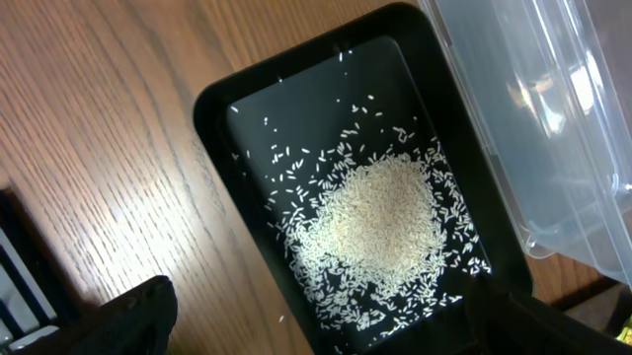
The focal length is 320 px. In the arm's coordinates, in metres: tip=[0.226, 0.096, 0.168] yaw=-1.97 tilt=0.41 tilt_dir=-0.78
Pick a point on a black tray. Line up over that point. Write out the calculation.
Black tray: at (389, 37)
Where the gripper would land: (283, 203)
Gap right in the image ≈ 0.086 m
Gap up in the image ≈ 0.137 m
Image right, in the arm's axes = (cos(yaw), sin(yaw)) = (cos(-1.97), sin(-1.97)) = (-0.389, -0.921)
Image up, in the arm's axes = (-sin(yaw), cos(yaw)) = (0.921, -0.389)
Move = gap right × image right + gap up × image up = 0.086 × (-0.389, -0.921) + 0.137 × (0.921, -0.389) = (0.093, -0.132) m
Target = tip + move = (0.226, 0.096) + (0.093, -0.132) = (0.319, -0.036) m
Length of the move = √(0.093² + (-0.132)²) = 0.161 m
Lined up before moving (within 0.02 m)? 0.161 ≥ 0.02, so no
